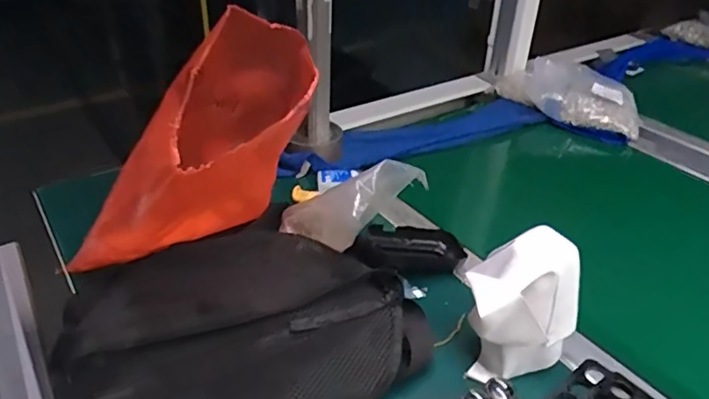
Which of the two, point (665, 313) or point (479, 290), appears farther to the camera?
point (665, 313)

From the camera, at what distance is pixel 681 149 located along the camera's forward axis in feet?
2.71

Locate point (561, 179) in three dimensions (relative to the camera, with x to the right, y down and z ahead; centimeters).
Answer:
(37.7, -3.6, 100.5)

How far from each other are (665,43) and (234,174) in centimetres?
112.6

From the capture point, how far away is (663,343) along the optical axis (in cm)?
106.3

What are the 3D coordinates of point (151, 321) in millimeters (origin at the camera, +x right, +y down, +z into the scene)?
(-178, 107, 487)

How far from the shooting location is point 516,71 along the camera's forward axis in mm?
1060

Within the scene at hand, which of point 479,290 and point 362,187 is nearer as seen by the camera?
point 479,290

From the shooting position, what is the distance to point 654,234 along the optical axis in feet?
3.21

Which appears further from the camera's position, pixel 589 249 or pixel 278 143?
pixel 589 249

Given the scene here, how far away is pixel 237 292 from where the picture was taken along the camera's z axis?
0.50 meters

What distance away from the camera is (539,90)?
902mm

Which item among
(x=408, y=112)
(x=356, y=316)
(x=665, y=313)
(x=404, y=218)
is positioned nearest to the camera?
(x=356, y=316)

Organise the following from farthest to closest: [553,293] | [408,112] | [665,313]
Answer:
[665,313], [408,112], [553,293]

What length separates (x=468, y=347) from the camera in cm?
52.4

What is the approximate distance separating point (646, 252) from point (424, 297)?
644mm

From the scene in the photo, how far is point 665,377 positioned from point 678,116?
1.30 metres

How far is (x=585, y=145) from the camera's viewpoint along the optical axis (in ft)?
2.98

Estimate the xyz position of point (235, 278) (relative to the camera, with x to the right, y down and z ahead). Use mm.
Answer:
(-109, 72, 505)

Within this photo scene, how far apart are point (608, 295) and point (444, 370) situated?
2.435 feet

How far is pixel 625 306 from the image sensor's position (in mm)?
1089

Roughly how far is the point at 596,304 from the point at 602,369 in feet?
2.29

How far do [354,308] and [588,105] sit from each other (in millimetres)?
599
